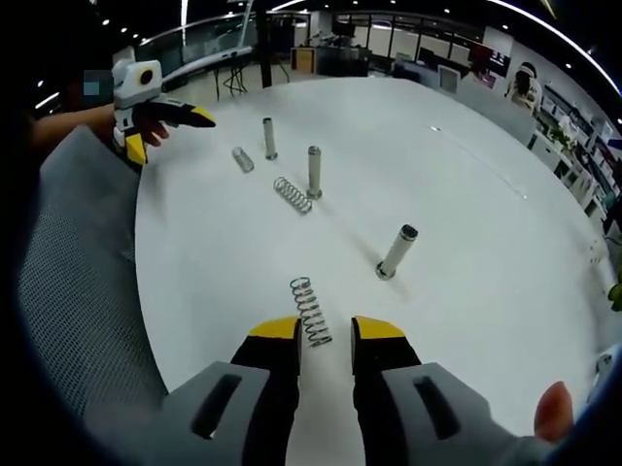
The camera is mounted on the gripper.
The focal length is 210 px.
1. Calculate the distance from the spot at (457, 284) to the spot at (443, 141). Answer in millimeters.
About 325 millimeters, straight-line.
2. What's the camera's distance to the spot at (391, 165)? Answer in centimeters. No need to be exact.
Estimated at 26 centimeters.
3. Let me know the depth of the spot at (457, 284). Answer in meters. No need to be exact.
It's about 0.15 meters away.
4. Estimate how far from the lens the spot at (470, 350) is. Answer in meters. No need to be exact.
About 0.11 meters.
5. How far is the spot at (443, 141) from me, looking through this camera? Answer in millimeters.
Its depth is about 340 millimeters.
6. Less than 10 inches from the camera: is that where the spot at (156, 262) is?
Yes
